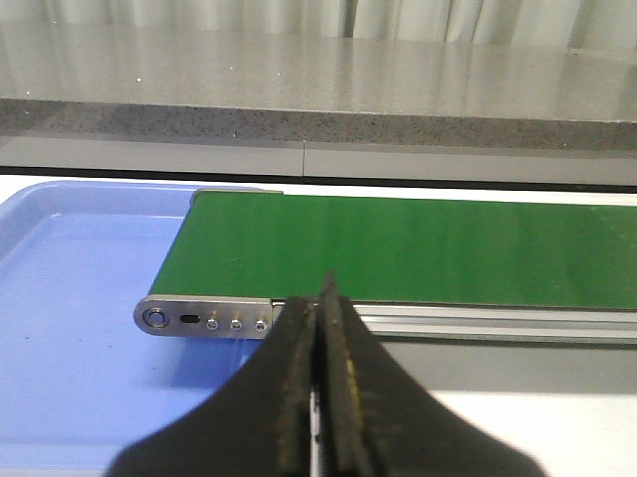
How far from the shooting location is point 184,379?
0.327 m

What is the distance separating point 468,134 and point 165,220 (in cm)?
36.6

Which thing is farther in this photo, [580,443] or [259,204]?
[259,204]

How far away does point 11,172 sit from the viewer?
61.3 cm

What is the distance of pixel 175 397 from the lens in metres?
0.315

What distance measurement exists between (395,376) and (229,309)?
8.95 inches

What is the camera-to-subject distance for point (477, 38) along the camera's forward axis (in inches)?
46.12

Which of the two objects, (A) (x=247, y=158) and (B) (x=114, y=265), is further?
(A) (x=247, y=158)

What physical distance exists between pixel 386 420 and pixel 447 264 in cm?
29.1

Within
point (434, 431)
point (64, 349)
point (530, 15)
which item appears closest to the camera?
point (434, 431)

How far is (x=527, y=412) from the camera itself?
1.060 ft

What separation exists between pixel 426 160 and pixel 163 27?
2.414 ft

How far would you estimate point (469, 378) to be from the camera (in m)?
0.347

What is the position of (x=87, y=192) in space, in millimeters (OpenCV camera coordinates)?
(-241, -25, 510)

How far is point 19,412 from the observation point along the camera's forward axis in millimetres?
298

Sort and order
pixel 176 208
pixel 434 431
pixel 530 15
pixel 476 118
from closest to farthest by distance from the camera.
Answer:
pixel 434 431 → pixel 176 208 → pixel 476 118 → pixel 530 15

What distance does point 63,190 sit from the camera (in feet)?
1.666

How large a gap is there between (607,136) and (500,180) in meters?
0.132

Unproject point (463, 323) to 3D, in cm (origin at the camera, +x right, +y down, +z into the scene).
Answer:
(9.1, 6.7, 30.9)

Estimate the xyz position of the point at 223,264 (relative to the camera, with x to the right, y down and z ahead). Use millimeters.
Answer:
(-65, 33, 333)

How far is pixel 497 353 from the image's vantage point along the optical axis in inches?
14.49

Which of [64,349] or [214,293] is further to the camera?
[64,349]

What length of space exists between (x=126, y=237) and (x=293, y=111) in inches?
9.14
